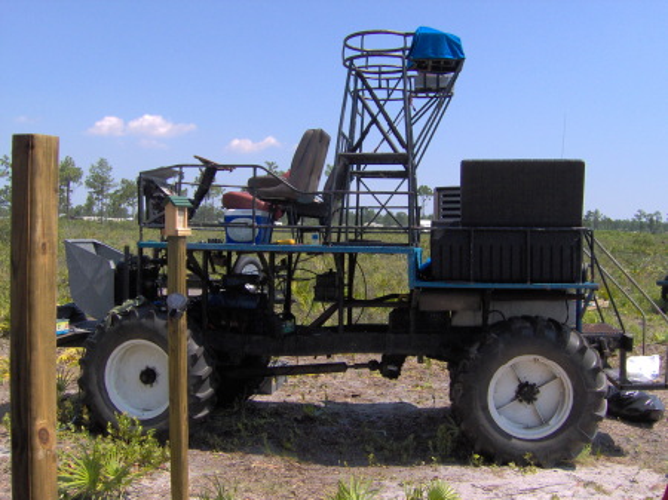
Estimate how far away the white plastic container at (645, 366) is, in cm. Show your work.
Edge pixels: (626, 368), (660, 368)
Actual size ≈ 28.9 cm
Apparent size = 660 − 626 = 34 px
Focal length ≈ 720 px
Distance from the camera = focal length × actual size / apparent size = 720 × 28.9 / 34 = 612.0 cm
